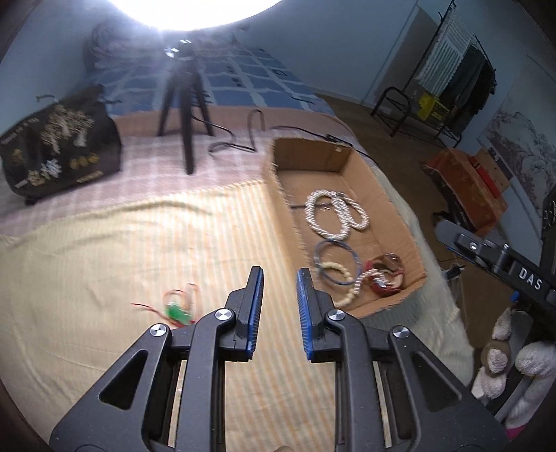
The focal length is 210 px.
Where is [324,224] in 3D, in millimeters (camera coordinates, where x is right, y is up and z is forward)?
(67, -7, 307)

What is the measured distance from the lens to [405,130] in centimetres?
176.1

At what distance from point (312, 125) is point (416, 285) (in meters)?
0.427

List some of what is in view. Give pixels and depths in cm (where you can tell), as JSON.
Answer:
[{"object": "cream bead bracelet", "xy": [348, 285]}, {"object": "black tripod", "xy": [184, 115], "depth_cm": 26.0}, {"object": "black printed bag", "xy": [59, 146]}, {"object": "blue metal bangle", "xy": [335, 263]}, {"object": "open cardboard box", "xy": [306, 153], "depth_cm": 33.8}, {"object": "red bracelet", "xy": [386, 275]}]

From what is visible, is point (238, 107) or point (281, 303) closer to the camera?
point (281, 303)

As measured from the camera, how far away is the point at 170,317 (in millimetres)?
184

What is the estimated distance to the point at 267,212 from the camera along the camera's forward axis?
0.297m

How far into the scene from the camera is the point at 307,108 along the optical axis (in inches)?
23.13

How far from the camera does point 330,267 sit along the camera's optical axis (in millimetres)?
263

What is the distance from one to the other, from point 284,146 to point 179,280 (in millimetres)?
236

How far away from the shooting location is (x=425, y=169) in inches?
53.55

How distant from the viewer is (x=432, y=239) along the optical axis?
0.918 metres

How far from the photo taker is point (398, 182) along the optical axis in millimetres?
1129

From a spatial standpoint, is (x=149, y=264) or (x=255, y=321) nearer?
(x=255, y=321)

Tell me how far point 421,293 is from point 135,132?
603 millimetres

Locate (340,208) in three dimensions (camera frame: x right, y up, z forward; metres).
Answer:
(0.096, 0.016, 0.323)

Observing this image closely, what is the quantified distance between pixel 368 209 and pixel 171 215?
300 mm

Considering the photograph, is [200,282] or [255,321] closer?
[255,321]
